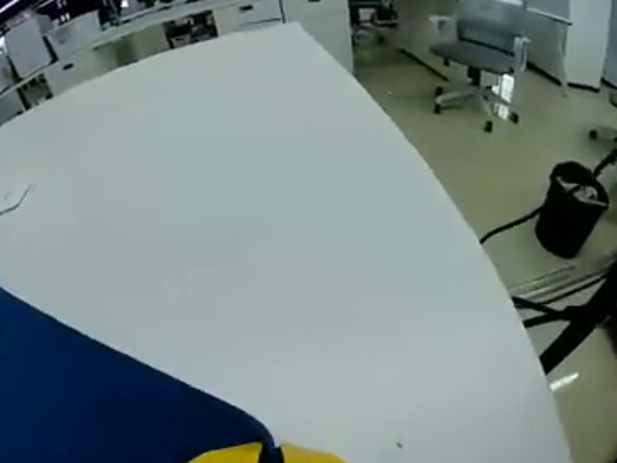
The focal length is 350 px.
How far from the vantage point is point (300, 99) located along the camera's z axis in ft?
1.386

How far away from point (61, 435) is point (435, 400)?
20.3 centimetres

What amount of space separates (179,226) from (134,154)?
17.4 cm

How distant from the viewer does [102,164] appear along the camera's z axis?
1.236ft

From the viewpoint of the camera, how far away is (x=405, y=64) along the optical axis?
9.569ft

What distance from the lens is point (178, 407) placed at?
15.1 centimetres

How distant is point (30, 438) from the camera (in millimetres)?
128

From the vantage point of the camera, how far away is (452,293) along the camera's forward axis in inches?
7.94

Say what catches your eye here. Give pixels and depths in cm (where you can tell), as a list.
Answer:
- office chair (484, 49): 185.5 cm
- blue template (71, 412): 14.5 cm
- black bin (572, 206)

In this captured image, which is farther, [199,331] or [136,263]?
[136,263]

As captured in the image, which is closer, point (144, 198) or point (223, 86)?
point (144, 198)

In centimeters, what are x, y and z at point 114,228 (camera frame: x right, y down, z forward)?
(-17.1, -0.7, 28.0)

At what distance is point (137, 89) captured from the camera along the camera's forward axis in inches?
23.17

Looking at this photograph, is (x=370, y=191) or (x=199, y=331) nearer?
(x=199, y=331)

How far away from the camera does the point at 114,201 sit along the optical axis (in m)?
0.310

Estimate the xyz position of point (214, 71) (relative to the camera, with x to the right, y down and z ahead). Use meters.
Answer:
(-0.158, -0.294, 0.575)

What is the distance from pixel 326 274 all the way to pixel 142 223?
167 millimetres

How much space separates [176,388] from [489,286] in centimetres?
19.4
